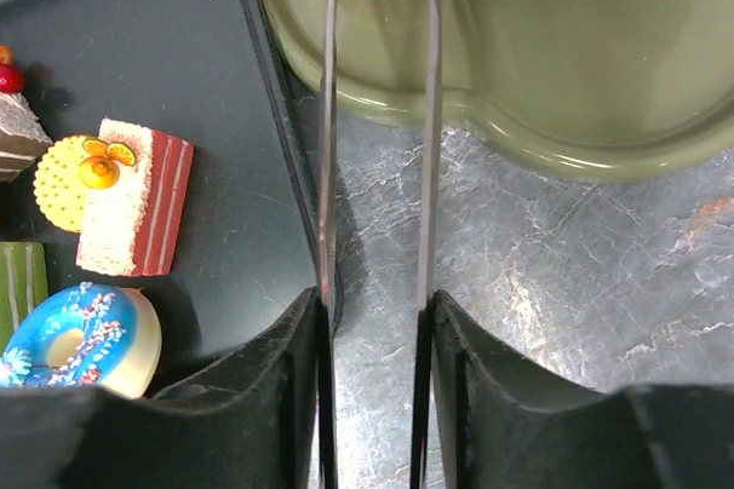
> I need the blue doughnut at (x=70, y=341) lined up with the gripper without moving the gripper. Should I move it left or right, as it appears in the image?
right
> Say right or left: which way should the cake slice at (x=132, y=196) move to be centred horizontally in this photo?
right
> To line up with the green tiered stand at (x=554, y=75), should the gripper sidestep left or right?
right
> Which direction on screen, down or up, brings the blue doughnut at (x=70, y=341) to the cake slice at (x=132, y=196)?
up
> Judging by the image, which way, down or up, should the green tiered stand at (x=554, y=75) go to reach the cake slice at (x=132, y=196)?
down
